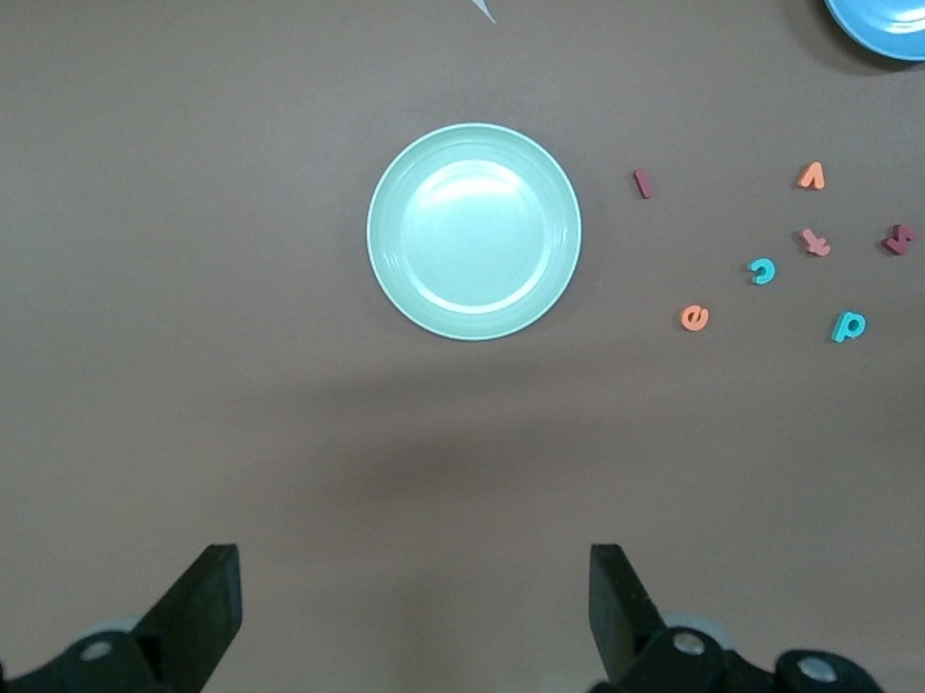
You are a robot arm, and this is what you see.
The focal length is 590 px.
For the fingertips to meet the green plate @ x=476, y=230, what sideways, vertical and forward/back shift is required?
(A) 1.2 inches to the left; 4.9 inches down; 16.2 inches forward (B) 1.2 inches to the right; 4.9 inches up; 16.2 inches forward (C) 1.2 inches to the left; 4.9 inches up; 16.2 inches forward (D) 1.2 inches to the right; 4.9 inches down; 16.2 inches forward
(B)
